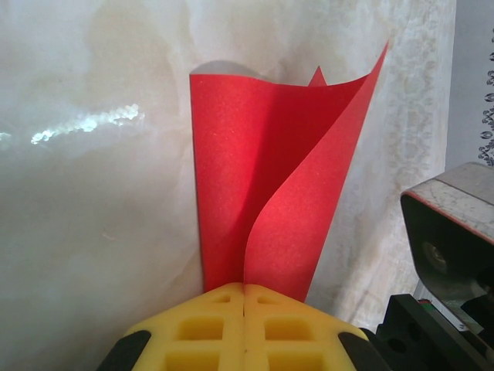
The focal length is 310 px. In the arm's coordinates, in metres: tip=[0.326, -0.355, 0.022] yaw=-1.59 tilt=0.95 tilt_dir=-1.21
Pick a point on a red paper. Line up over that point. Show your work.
Red paper: at (275, 144)
Going straight down, the gripper lands at: (228, 292)
Gap right in the image ~ 0.014 m
Gap up in the image ~ 0.047 m
Image right, in the arm's axes = (cos(yaw), sin(yaw)) = (cos(-1.59), sin(-1.59)) = (-0.019, -1.000)
Image up, in the arm's axes = (-sin(yaw), cos(yaw)) = (1.000, -0.019)
Move = gap right * image right + gap up * image up = 0.014 * (-0.019, -1.000) + 0.047 * (1.000, -0.019) = (0.047, -0.015) m
New position = tip + move = (0.326, -0.355) + (0.047, -0.015) = (0.373, -0.370) m
Length of the move = sqrt(0.047**2 + (-0.015)**2) = 0.049 m
Lined up to begin with (within 0.02 m)? 0.049 >= 0.02, so no
